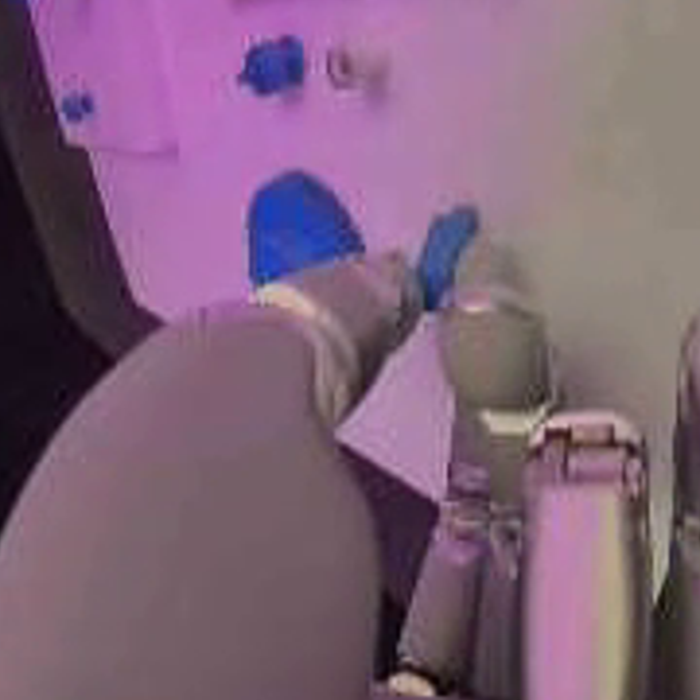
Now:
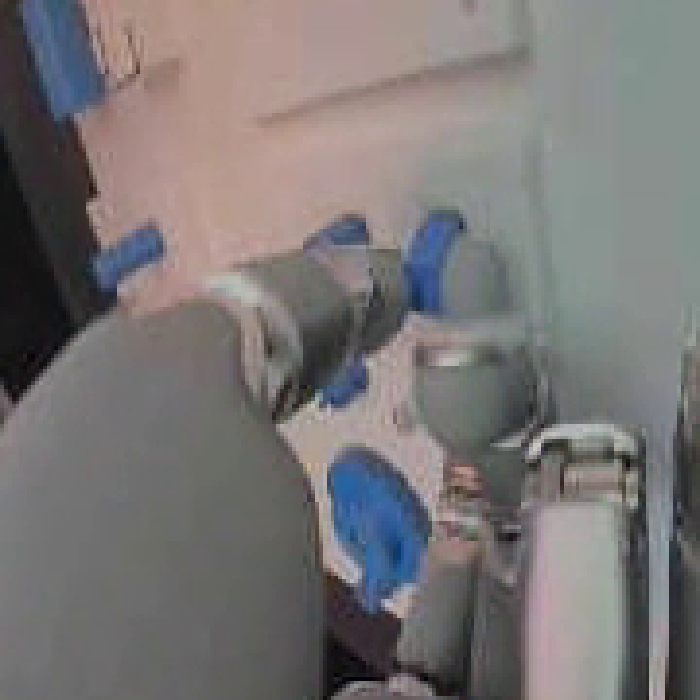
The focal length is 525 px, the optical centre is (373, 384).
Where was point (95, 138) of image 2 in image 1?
out of view
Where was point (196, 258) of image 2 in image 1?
out of view
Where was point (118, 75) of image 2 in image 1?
out of view
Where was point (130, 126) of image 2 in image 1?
out of view
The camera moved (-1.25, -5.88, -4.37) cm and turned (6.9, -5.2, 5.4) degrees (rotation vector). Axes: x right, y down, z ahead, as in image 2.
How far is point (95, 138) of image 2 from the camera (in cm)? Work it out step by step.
Same point in image 1: out of view, so can't triangulate
Depth by eye ≈ 29.5 cm
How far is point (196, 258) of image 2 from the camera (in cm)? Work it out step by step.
Same point in image 1: out of view, so can't triangulate
Depth by eye ≈ 25.5 cm
